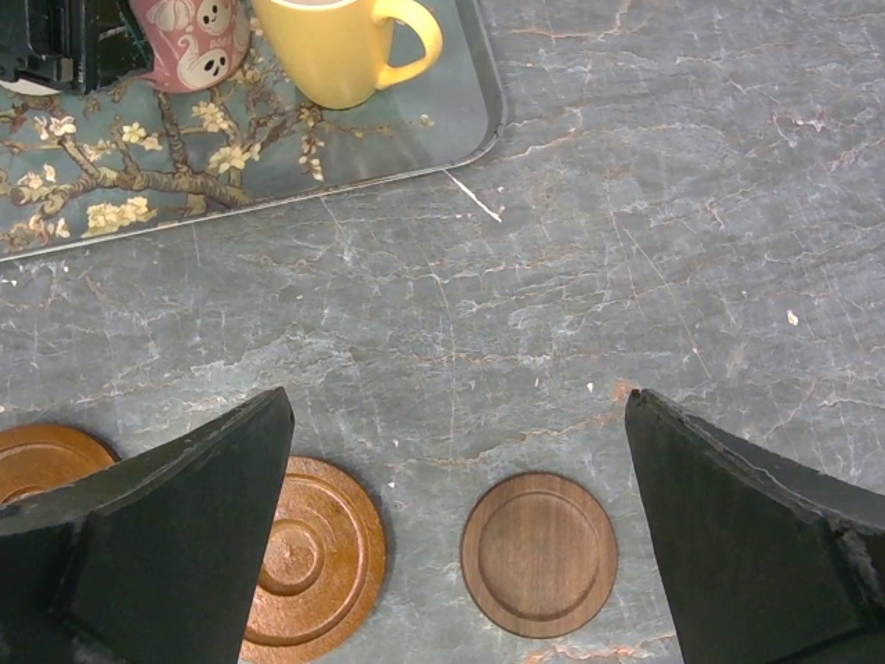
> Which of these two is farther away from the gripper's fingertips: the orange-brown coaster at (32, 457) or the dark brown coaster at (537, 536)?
orange-brown coaster
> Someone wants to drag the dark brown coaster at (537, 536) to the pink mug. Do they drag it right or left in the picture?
left
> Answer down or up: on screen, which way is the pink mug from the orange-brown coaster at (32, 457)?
up
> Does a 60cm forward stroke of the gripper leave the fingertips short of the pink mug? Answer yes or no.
No
